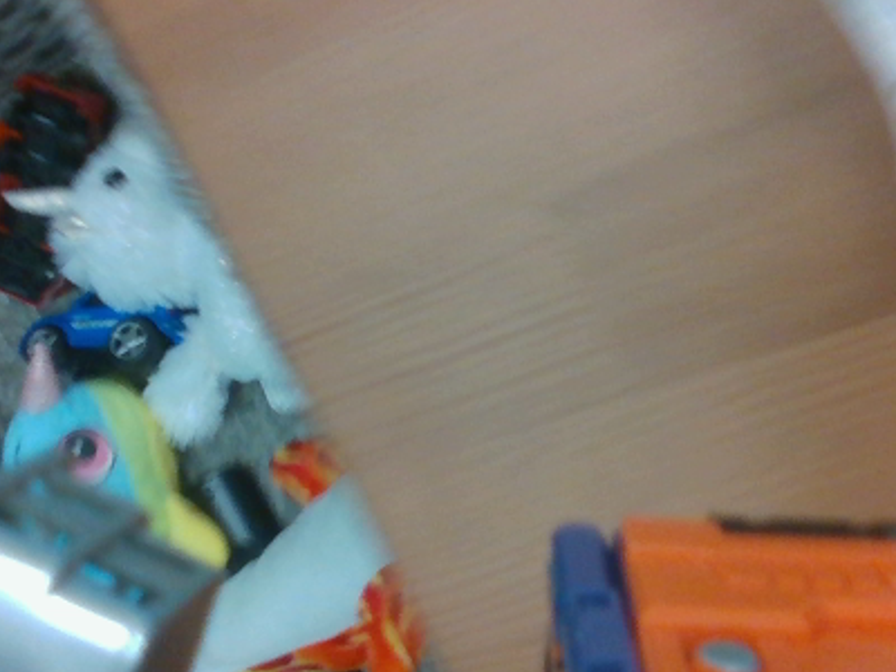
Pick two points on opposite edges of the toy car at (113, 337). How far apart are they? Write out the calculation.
Physical size ≈ 7.9 cm
Edge pixels: (35, 325), (170, 346)
Apparent size = √((170 − 35)² + (346 − 325)²) = 137 px
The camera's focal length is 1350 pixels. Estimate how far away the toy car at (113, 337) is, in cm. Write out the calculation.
Depth = focal length × physical size / apparent size = 1350 × 7.9 / 137 = 77.8 cm
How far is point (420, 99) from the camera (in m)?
0.273
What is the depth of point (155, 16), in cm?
28.3
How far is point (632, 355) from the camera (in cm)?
27.1
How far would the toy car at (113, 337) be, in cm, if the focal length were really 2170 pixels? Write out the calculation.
Depth = focal length × physical size / apparent size = 2170 × 7.9 / 137 = 125.1 cm
